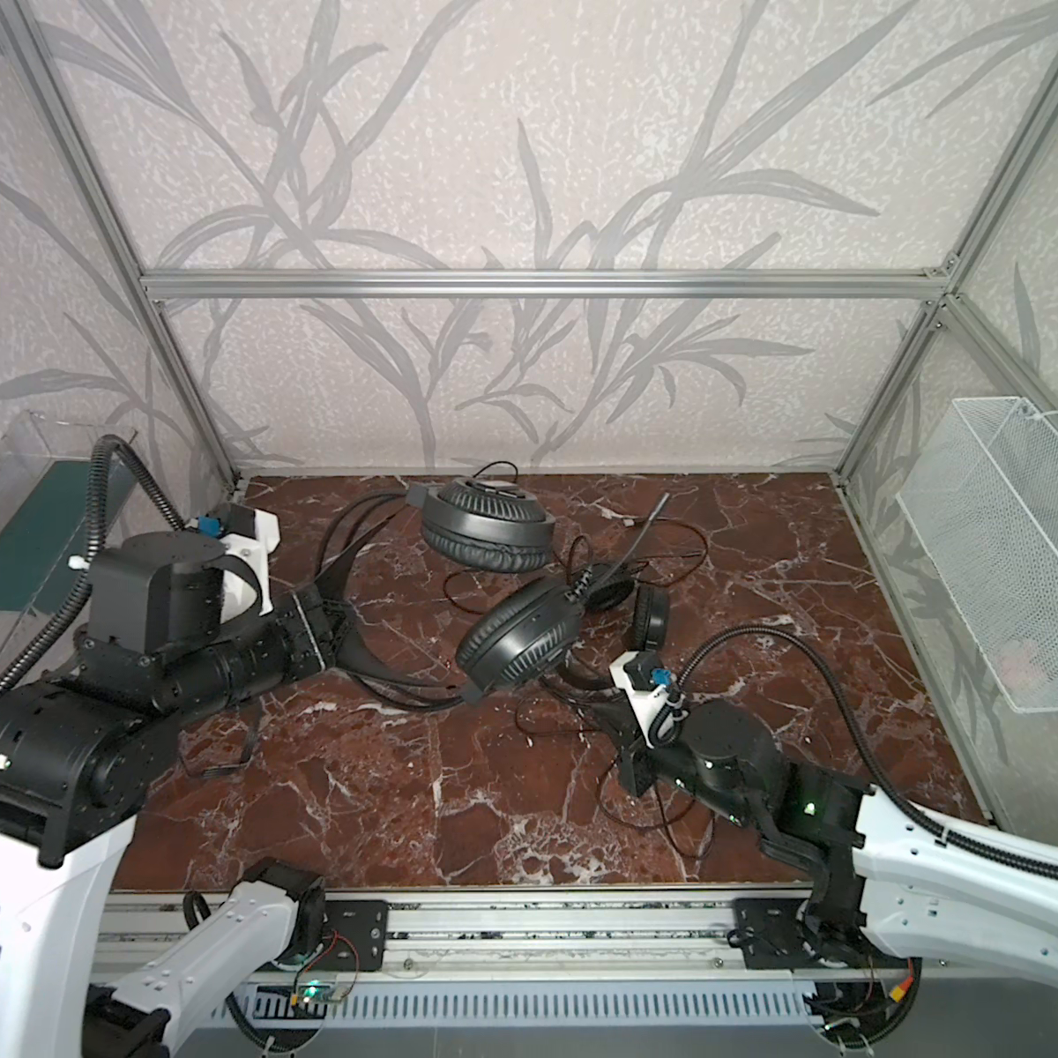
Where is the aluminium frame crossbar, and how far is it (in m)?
(155, 284), 0.957 m
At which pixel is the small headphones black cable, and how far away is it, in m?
(629, 522), 1.160 m
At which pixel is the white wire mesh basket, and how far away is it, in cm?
(1050, 621), 79.0 cm
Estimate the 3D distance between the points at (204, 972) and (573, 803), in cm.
46.9
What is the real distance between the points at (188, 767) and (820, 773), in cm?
78.8
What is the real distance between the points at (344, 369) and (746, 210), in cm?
66.7
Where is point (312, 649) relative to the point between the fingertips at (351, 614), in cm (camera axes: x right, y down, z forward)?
-0.1, 1.1, -10.9
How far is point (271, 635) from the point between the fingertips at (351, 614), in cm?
11.2
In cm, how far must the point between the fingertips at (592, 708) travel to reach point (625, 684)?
11.6
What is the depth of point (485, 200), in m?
0.893
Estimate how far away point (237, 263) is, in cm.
95.7
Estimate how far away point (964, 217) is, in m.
0.912
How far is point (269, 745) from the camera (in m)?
0.907
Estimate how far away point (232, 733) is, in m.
0.915
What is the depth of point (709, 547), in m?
1.124
